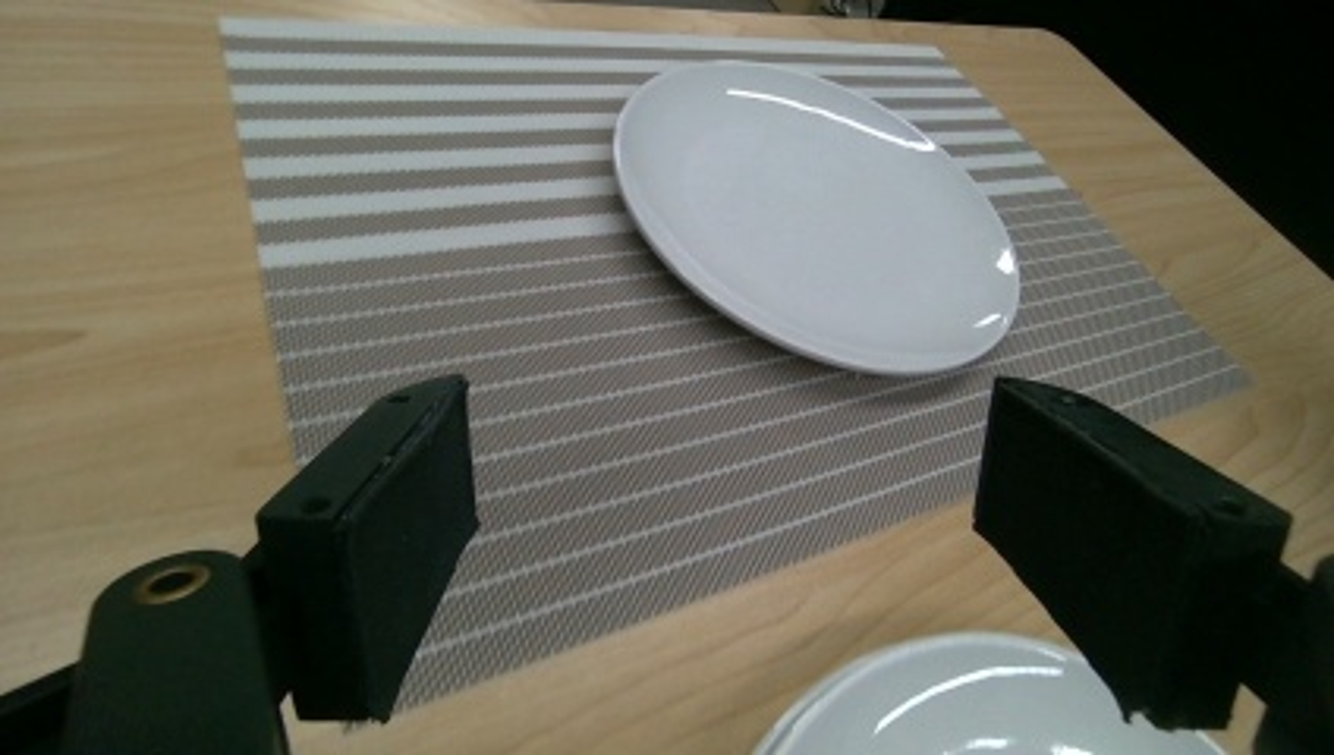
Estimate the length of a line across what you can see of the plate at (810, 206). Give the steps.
Real span ≈ 19.8 cm
Edge pixels: (628, 105), (1006, 332)
Span in the image = √((1006 - 628)² + (332 - 105)²) = 441 px
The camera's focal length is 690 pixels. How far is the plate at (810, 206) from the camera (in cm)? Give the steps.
Distance from the camera = focal length × real span / span in the image = 690 × 19.8 / 441 = 31.0 cm
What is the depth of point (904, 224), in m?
0.35
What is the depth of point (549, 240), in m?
0.28
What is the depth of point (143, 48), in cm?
27.0
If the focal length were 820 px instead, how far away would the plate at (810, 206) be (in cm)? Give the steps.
Distance from the camera = focal length × real span / span in the image = 820 × 19.8 / 441 = 36.8 cm
